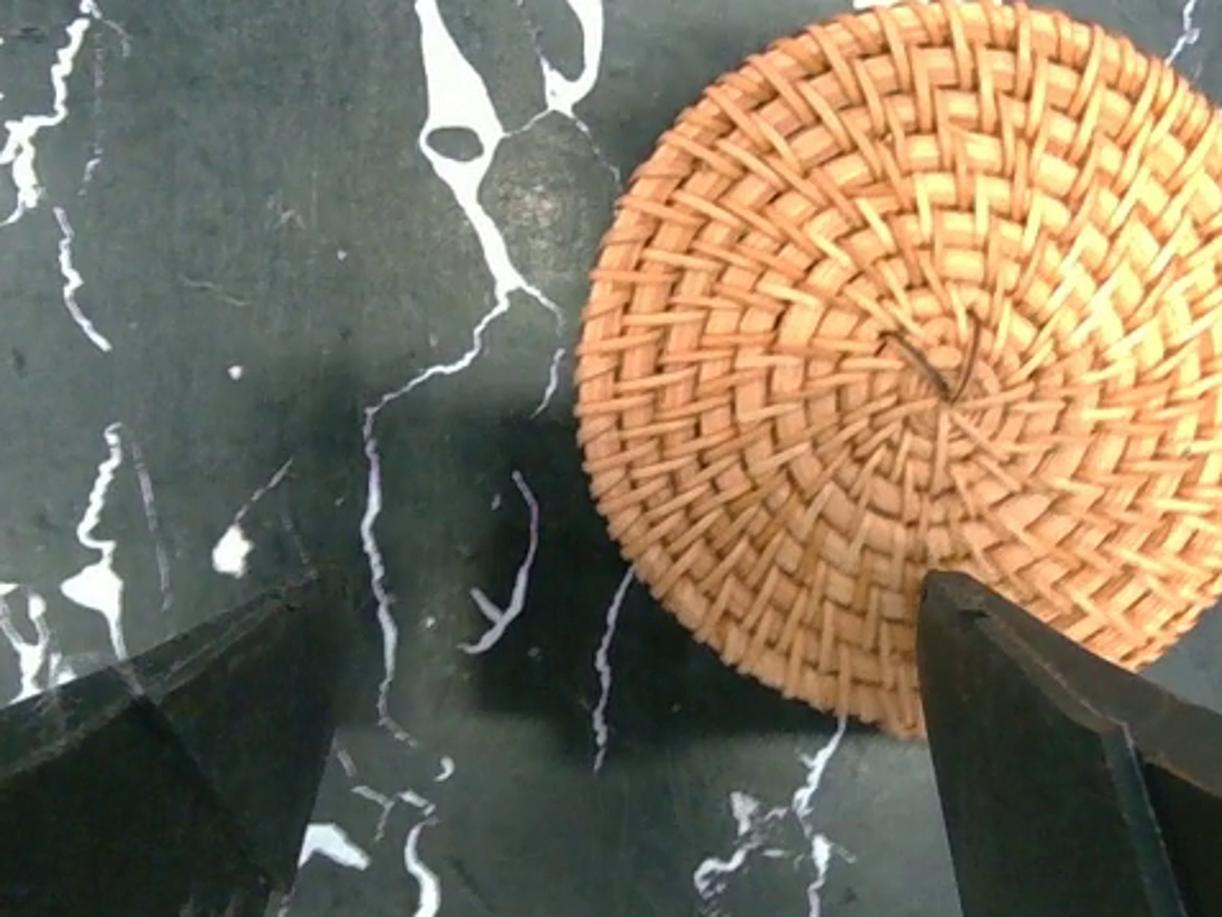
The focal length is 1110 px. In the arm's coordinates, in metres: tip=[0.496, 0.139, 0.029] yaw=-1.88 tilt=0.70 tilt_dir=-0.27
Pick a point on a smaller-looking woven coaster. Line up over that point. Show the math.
Smaller-looking woven coaster: pixel (949, 349)
Going straight down, the gripper lands at: (627, 583)
Gap right in the image ≈ 0.042 m
Gap up in the image ≈ 0.032 m
Image right, in the arm's axes = (cos(yaw), sin(yaw)) = (cos(-1.88), sin(-1.88)) = (-0.304, -0.953)
Image up, in the arm's axes = (-sin(yaw), cos(yaw)) = (0.953, -0.304)
Move = gap right × image right + gap up × image up = 0.042 × (-0.304, -0.953) + 0.032 × (0.953, -0.304) = (0.018, -0.050) m
New position = tip + move = (0.496, 0.139) + (0.018, -0.050) = (0.514, 0.089) m
Length of the move = √(0.018² + (-0.050)²) = 0.053 m
Lined up before the move (within 0.02 m)? 0.053 ≥ 0.02, so no
